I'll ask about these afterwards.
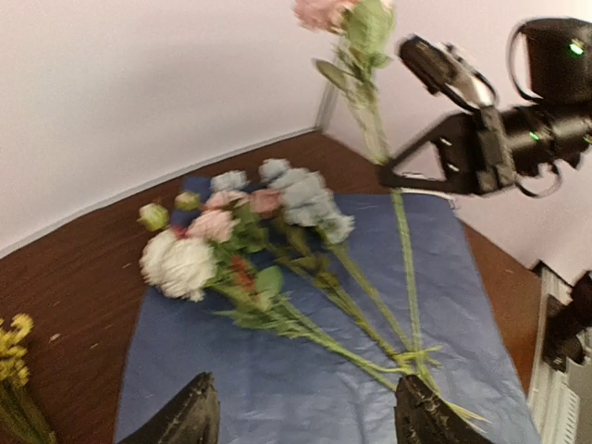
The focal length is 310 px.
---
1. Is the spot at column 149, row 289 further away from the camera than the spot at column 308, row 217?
no
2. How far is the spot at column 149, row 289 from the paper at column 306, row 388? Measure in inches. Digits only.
8.9
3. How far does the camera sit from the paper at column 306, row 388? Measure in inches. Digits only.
12.2
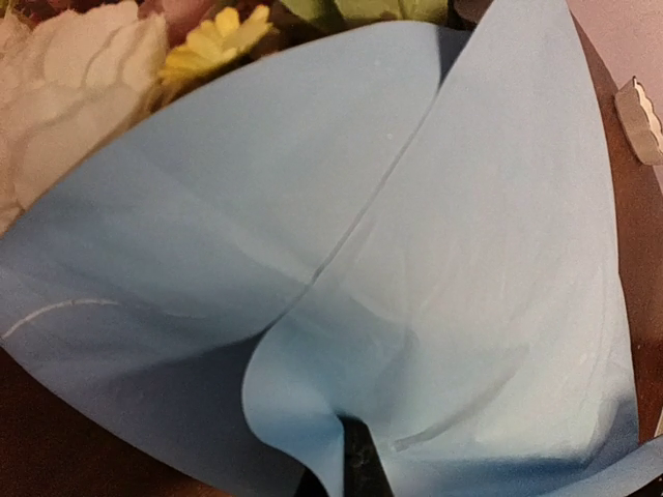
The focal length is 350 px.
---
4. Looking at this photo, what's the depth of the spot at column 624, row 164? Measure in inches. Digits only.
12.8
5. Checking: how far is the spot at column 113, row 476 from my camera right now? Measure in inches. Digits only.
3.3
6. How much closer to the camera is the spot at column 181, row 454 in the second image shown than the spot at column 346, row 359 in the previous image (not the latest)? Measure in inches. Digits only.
10.2
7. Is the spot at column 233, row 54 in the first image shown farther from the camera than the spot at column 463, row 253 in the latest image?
yes
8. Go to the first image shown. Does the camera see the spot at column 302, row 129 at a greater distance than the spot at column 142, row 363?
yes
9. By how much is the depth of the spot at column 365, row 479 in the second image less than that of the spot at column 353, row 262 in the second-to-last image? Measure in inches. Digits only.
16.2
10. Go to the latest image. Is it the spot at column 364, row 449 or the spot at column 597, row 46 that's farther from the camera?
spot at column 597, row 46
